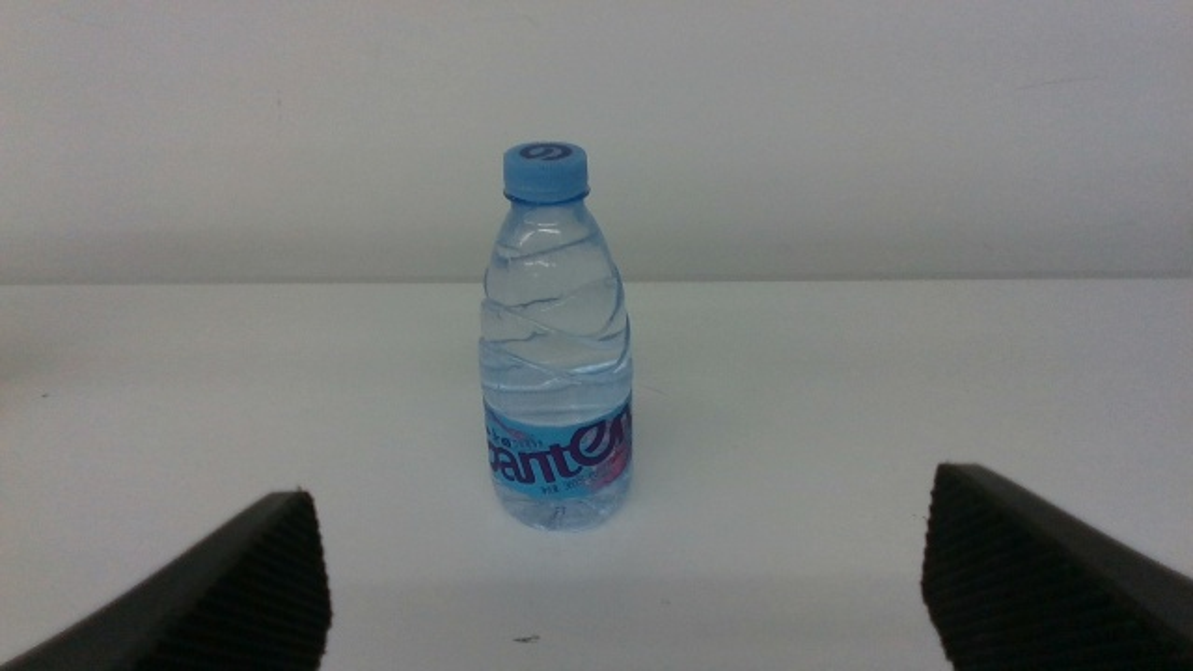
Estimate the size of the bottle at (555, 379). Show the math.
Real size ≈ 16.1 cm
Edges: (555, 142), (555, 528)
Apparent size = 528 - 142 = 386 px
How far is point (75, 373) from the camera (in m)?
0.489
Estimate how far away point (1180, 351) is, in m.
0.499
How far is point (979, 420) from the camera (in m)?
0.442
